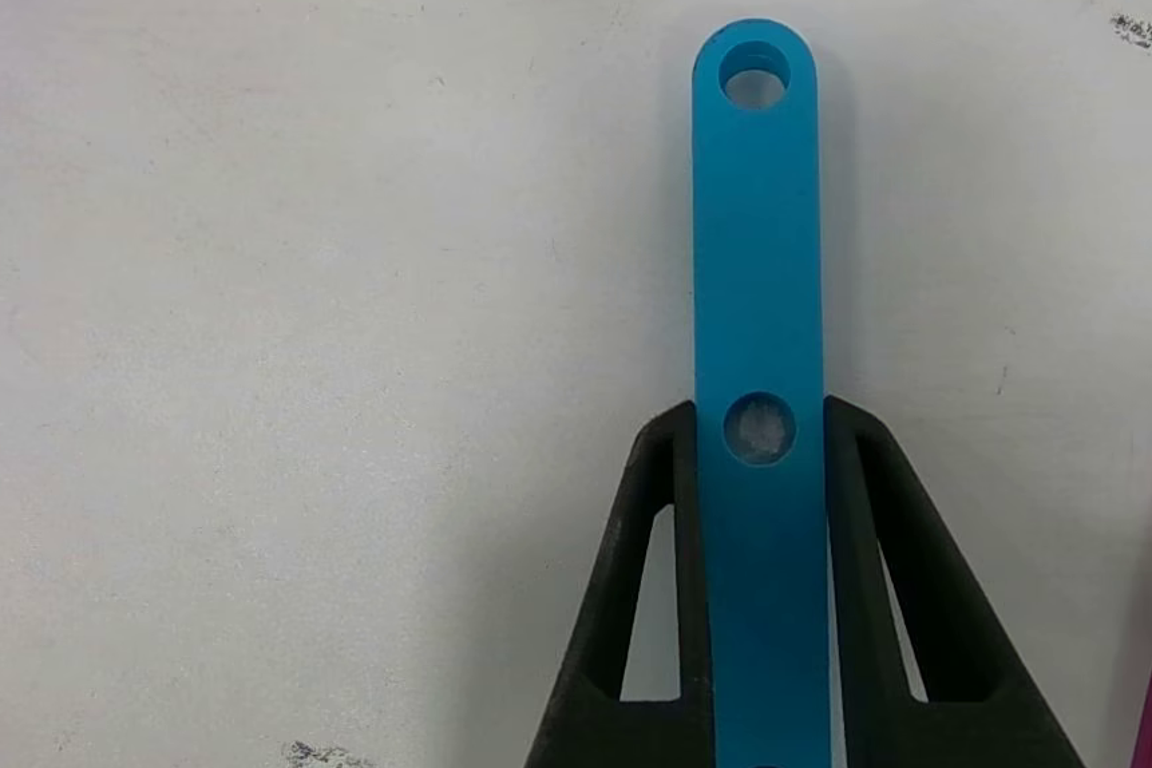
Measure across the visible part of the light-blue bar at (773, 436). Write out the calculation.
Actual span ≈ 1.7 cm
Edge pixels: (697, 438), (822, 435)
Apparent span = sqrt((822 - 697)^2 + (438 - 435)^2) = 125 px
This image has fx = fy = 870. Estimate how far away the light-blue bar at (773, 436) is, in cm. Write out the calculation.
Depth = focal length * actual span / apparent span = 870 * 1.7 / 125 = 11.8 cm
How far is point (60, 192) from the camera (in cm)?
12.5
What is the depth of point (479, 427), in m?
0.123
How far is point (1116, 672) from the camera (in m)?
0.122
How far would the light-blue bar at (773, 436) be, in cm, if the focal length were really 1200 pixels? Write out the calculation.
Depth = focal length * actual span / apparent span = 1200 * 1.7 / 125 = 16.3 cm
